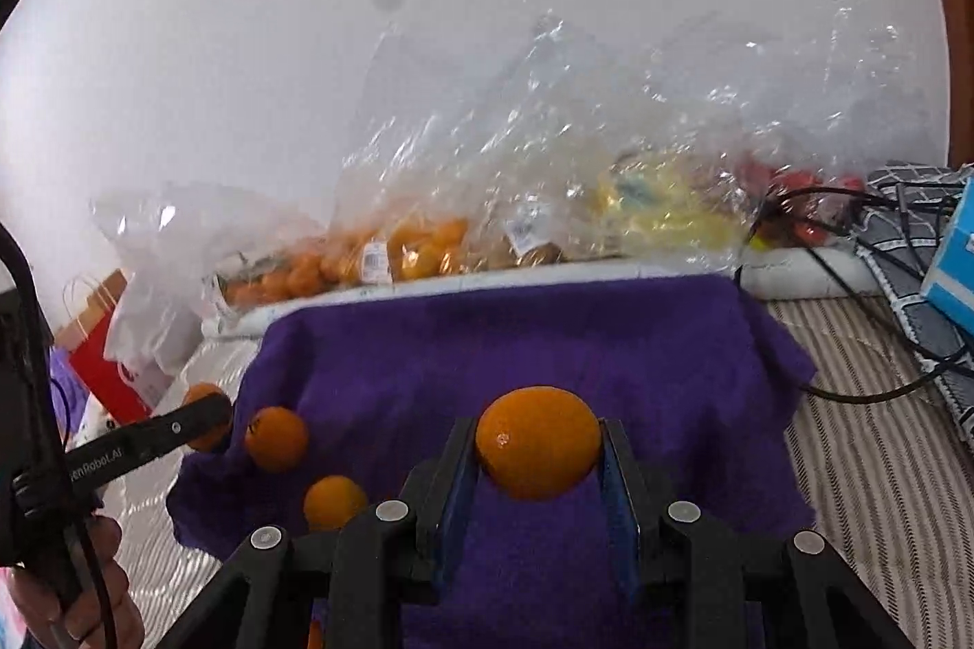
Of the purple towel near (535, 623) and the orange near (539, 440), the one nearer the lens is the orange.
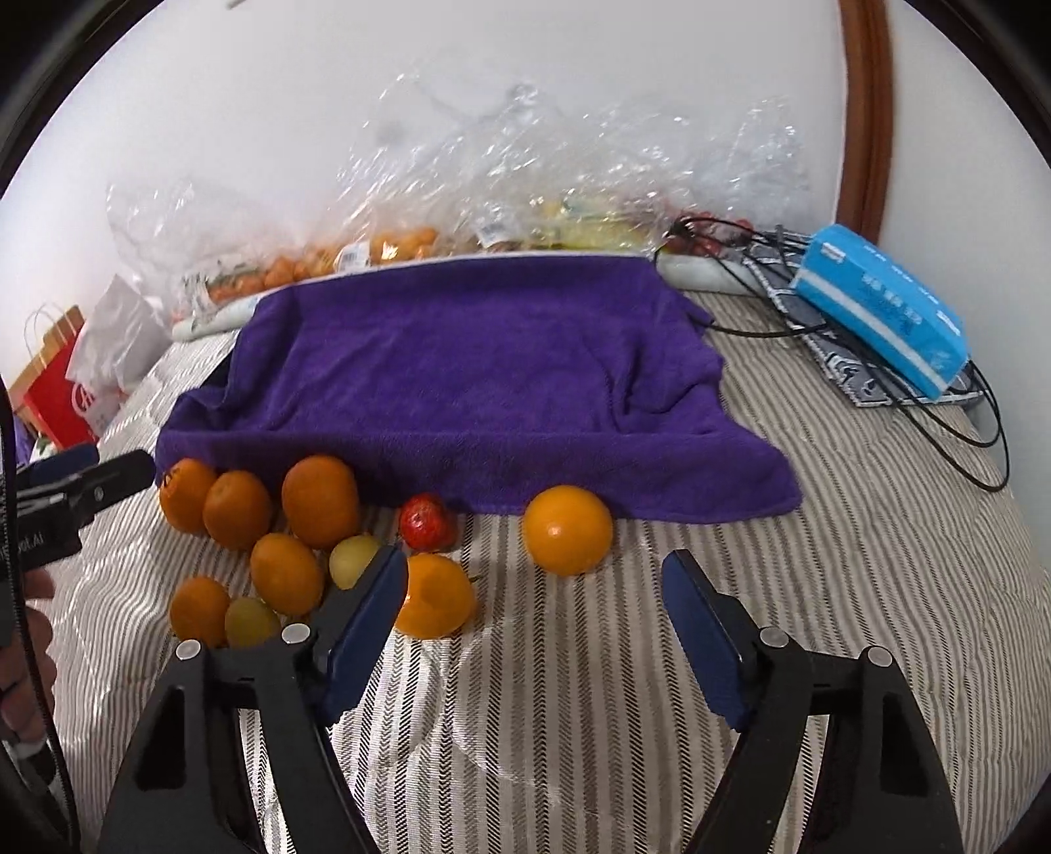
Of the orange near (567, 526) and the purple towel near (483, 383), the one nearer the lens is the orange.
